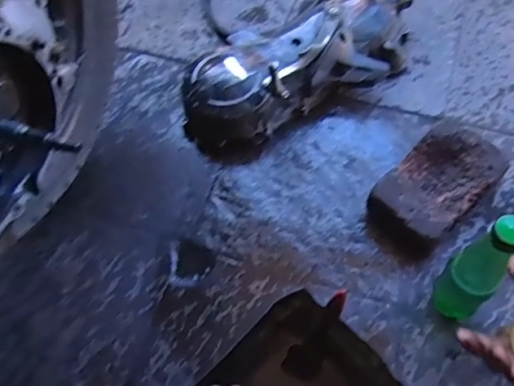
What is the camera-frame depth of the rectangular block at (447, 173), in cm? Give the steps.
Opposite edges: (396, 219), (481, 136)
Real size parallel to the image plane ≈ 16.1 cm
Size in the image = √((481 - 396)² + (219 - 136)²) = 119 px
Focal length ≈ 500 px
Distance from the camera = focal length × real size / size in the image = 500 × 16.1 / 119 = 67.6 cm
